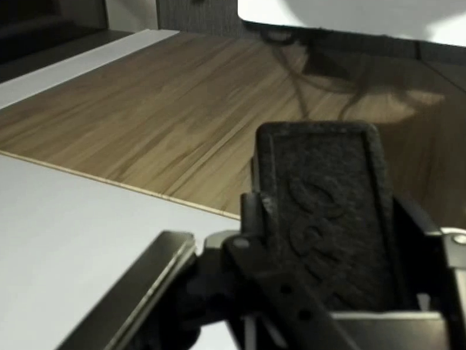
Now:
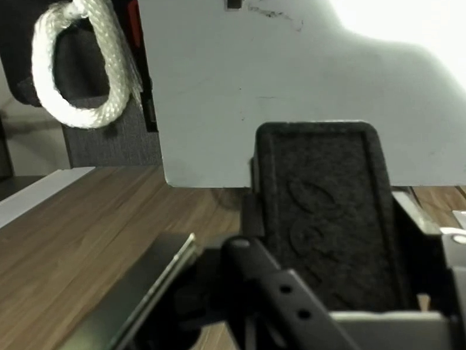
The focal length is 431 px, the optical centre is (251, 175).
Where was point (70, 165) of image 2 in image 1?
[158, 26]
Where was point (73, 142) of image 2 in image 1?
[163, 4]
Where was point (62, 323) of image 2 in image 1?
[142, 142]
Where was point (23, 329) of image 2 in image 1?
[113, 141]
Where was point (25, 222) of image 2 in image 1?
[117, 67]
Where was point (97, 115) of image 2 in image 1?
out of view
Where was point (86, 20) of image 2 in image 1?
out of view
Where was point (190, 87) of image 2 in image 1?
out of view
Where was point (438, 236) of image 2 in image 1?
on the gripper
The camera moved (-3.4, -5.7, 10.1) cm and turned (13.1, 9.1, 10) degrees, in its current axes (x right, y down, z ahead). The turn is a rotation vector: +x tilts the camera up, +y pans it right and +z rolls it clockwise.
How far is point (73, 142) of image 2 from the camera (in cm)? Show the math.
Same point in image 1: (163, 4)
Lens distortion: small
Without the rotation = (163, 4) rotated by (-13.1, -9.1, -10) degrees = (76, 128)
Shift in y = 128 − 142 = -14 px
Pixels from centre = 128 − 175 = -47 px
Depth = (focal length × move down − pixels from centre × move ahead) / shift = (431 × (-5.7) − (-47) × 10.1) / (-14) = (-2456.7 − (-474.7)) / (-14) = -1982 / (-14) = 141.6 cm
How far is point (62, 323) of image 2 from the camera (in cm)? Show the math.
Same point in image 1: (142, 142)
Lens distortion: small
Without the rotation = (142, 142) rotated by (-13.1, -9.1, -10) degrees = (68, 269)
Shift in y = 269 − 323 = -54 px
Pixels from centre = 269 − 175 = 94 px
Depth = (focal length × move down − pixels from centre × move ahead) / shift = (431 × (-5.7) − 94 × 10.1) / (-54) = (-2456.7 − 949.4) / (-54) = -3406.1 / (-54) = 63.1 cm
